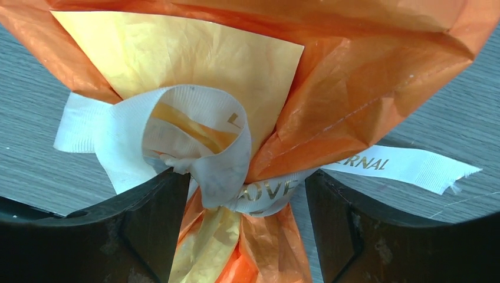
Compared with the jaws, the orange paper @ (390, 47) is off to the right.
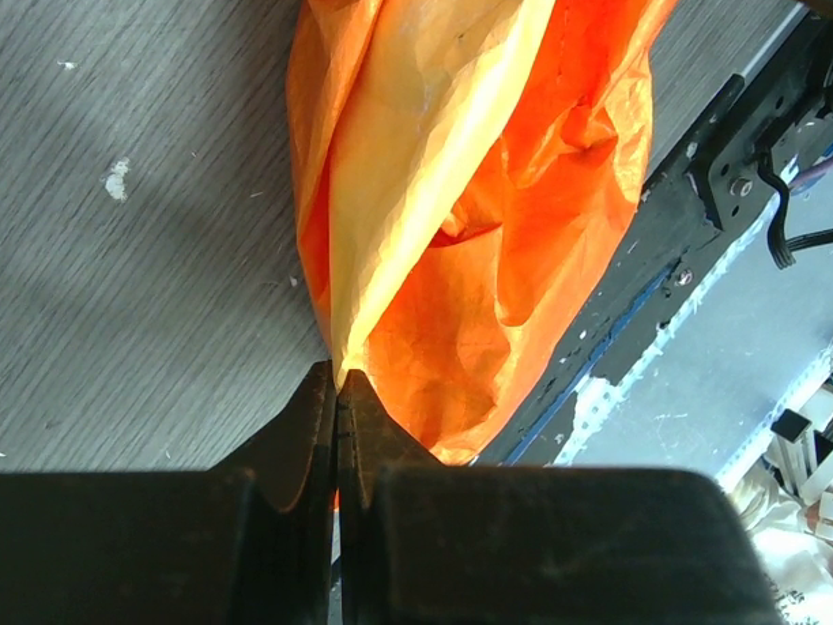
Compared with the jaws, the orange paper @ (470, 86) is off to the right.
